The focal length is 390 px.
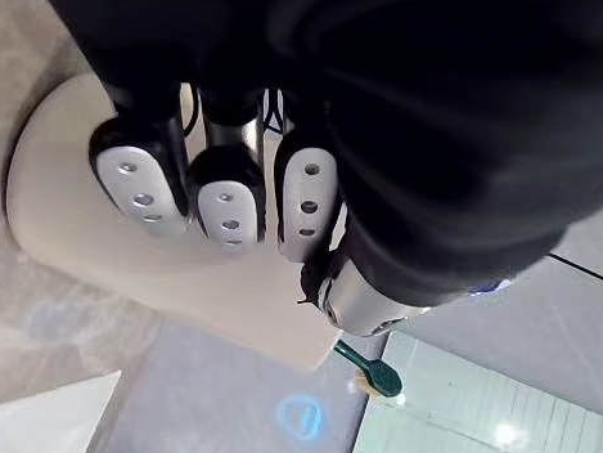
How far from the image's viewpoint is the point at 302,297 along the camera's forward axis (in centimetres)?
20.8

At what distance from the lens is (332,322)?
0.12m

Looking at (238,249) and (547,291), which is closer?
(238,249)

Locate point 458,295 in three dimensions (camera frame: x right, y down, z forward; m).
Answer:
(0.033, 0.015, 0.083)

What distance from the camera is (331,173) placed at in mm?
91

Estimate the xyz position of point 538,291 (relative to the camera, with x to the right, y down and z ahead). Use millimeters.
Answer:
(364, 102, 604)

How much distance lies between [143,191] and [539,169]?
0.09m

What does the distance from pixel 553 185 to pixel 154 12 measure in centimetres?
6.8

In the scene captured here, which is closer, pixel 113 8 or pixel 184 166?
pixel 113 8

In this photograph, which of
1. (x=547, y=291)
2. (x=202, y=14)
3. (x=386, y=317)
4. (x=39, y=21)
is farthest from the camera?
(x=547, y=291)

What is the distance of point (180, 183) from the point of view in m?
0.11

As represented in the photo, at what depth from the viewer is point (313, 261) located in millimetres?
122

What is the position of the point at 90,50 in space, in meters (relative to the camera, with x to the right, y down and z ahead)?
(-0.039, -0.032, 0.075)

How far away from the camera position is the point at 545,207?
0.06 m

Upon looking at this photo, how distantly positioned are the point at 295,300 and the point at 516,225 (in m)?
0.14

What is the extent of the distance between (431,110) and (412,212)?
0.060 ft

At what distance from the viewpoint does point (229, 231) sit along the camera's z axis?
115 millimetres

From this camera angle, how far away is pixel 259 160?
0.12 m

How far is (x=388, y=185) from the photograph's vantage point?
68mm

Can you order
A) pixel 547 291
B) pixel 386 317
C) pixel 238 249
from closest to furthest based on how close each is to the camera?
pixel 386 317
pixel 238 249
pixel 547 291

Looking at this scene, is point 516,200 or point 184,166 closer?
point 516,200

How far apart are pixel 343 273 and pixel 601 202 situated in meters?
0.05

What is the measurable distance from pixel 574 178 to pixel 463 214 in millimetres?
15
